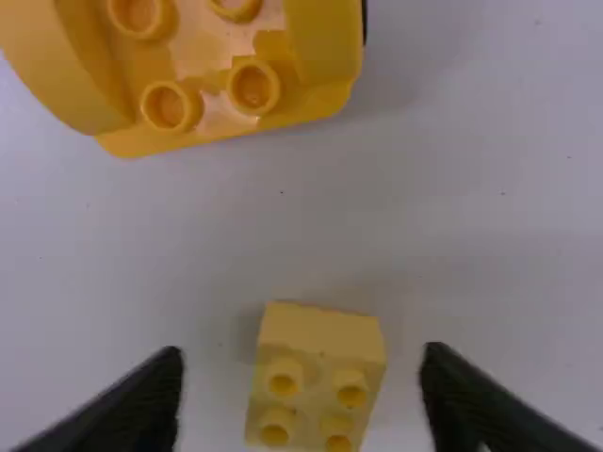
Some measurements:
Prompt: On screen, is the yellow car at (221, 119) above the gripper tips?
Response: Yes

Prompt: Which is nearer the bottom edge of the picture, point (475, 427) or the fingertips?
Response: Point (475, 427)

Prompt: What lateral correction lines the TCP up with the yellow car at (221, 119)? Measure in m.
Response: 0.016 to the left

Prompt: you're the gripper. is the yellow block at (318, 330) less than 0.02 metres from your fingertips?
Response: Yes

